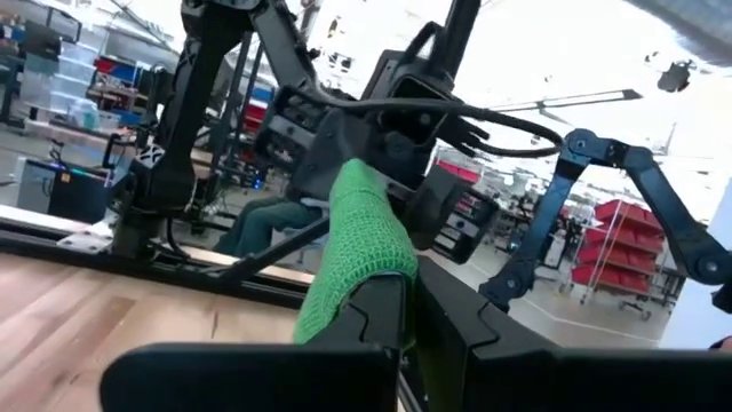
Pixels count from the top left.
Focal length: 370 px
1. What's the range from the camera to the point at (630, 224) in mm? Roughly is fine.
4341
2. the camera and the point at (162, 391) less than 20 millimetres apart? Return a boolean.
false
3. Please tell me the depth of the point at (387, 176) as seen from the camera. Report lengths in mm. Roughly is fine.
283
4. I need the depth offset of the point at (578, 69) relative to the point at (278, 127), please. Report lengths in mm. Roughly is fine.
3698
5. I'd like the distance from the camera to the point at (515, 104). Report lengths in mm. Roughly is fine.
4299
6. How far would I have to move to get from the point at (578, 69) to the point at (387, 176) in a straight line in mm? Roughly is fine.
4568
7. Find the depth of the point at (157, 210). Report lengths in mm. Roughly is fine.
510
